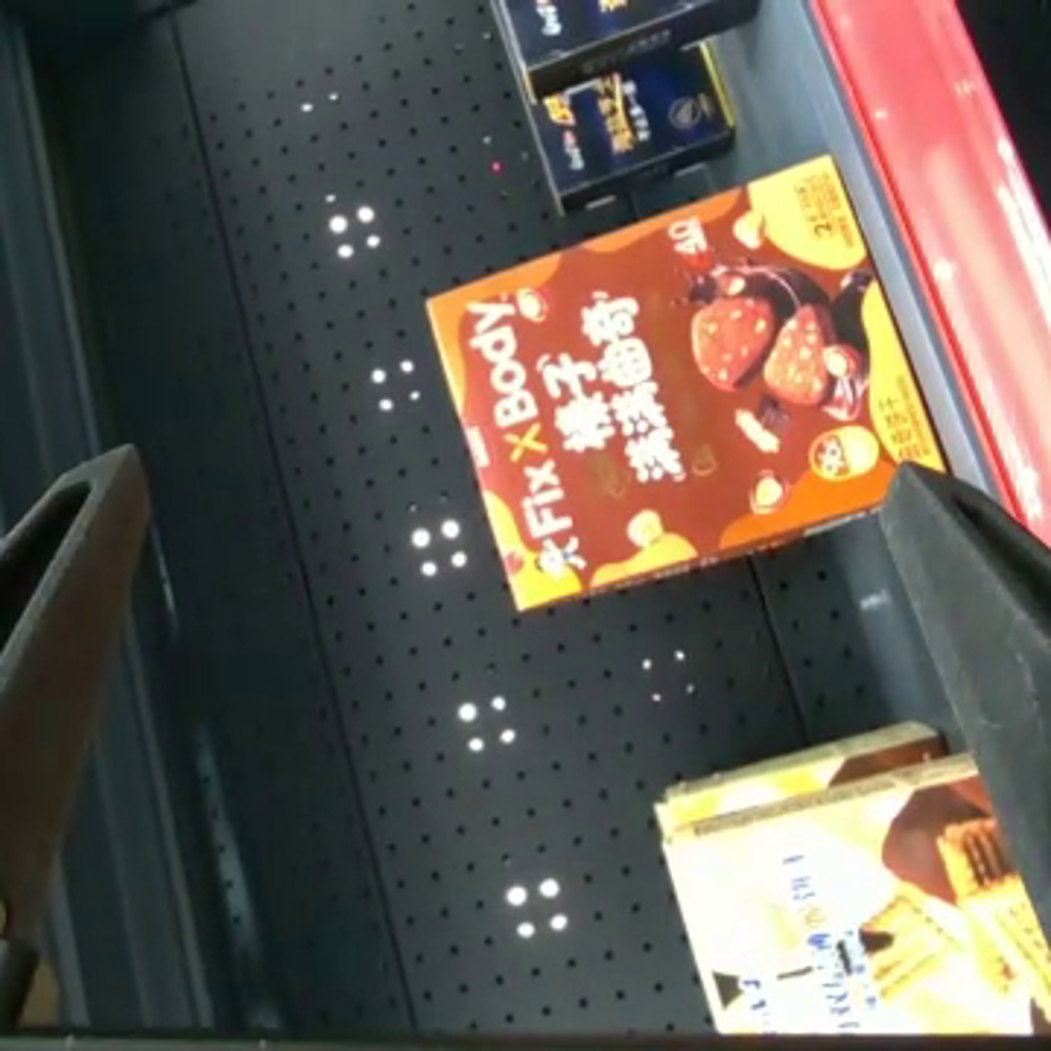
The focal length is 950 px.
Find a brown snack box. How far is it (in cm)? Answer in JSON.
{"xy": [693, 380], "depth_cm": 37.2}
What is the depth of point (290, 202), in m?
0.659
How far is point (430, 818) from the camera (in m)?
0.604
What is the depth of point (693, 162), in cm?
49.8
